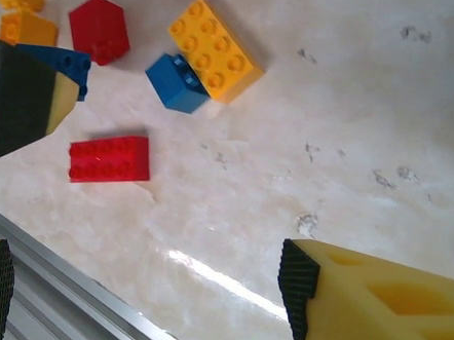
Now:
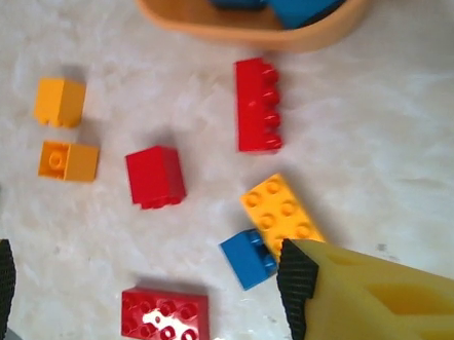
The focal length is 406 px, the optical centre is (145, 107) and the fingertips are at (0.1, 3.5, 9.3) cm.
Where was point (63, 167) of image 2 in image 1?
[16, 35]
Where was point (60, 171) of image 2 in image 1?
[14, 38]
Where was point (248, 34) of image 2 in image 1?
out of view
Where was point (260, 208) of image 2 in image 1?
[183, 32]
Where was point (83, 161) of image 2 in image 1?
[39, 32]
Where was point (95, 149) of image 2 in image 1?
[52, 23]
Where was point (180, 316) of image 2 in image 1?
[116, 152]
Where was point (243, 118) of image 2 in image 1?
out of view
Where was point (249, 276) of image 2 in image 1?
[169, 92]
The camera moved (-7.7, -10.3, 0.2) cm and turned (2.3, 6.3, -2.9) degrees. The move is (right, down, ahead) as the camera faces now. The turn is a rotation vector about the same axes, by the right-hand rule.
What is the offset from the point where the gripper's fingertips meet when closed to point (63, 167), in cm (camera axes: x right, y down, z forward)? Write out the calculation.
In image 1: (16, 35)
Lens distortion: small
With the camera's turn undone = (16, 35) rotated by (-2.3, -6.3, 2.9) degrees = (-30, 41)
Shift in y = 41 − 167 = -126 px
Pixels from centre = 41 − 107 = -66 px
Depth = (focal length × move down − pixels from centre × move ahead) / shift = (406 × (-10.3) − (-66) × 0.2) / (-126) = (-4181.8 − (-13.2)) / (-126) = -4168.6 / (-126) = 33.1 cm
Right of the camera = (x − centre x) × depth / focal length = (63 − 145) × 33.1 / 406 = -6.7 cm
Down from the camera = (y − centre y) × depth / focal length = (167 − 107) × 33.1 / 406 = 4.9 cm
From the fingertips = (right, down, depth) − fingertips = (-6.7, 4.9, 33.1) − (0.1, 3.5, 9.3) = (-6.8, 1.4, 23.8) cm
Would closing now pinch that exact spot? no
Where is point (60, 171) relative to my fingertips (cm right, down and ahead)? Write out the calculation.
In image 1: (14, 38)
Lens distortion: small
With the camera's turn undone = (14, 38) rotated by (-2.3, -6.3, 2.9) degrees = (-33, 44)
Shift in y = 44 − 171 = -127 px
Pixels from centre = 44 − 107 = -63 px
Depth = (focal length × move down − pixels from centre × move ahead) / shift = (406 × (-10.3) − (-63) × 0.2) / (-127) = (-4181.8 − (-12.6)) / (-127) = -4169.2 / (-127) = 32.8 cm
Right of the camera = (x − centre x) × depth / focal length = (60 − 145) × 32.8 / 406 = -6.9 cm
Down from the camera = (y − centre y) × depth / focal length = (171 − 107) × 32.8 / 406 = 5.2 cm
From the fingertips = (right, down, depth) − fingertips = (-6.9, 5.2, 32.8) − (0.1, 3.5, 9.3) = (-7.0, 1.7, 23.5) cm
Would closing now pinch that exact spot? no
